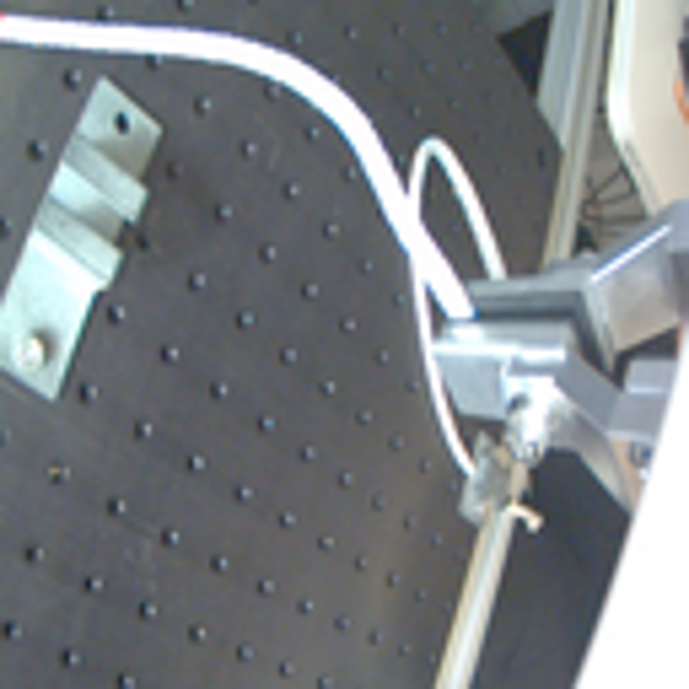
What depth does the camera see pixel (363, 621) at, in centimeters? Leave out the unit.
28.4
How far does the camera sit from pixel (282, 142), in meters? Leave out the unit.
0.250
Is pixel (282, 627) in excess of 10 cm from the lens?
Yes
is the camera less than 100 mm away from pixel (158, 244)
No
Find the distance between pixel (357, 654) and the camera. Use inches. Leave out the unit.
11.1
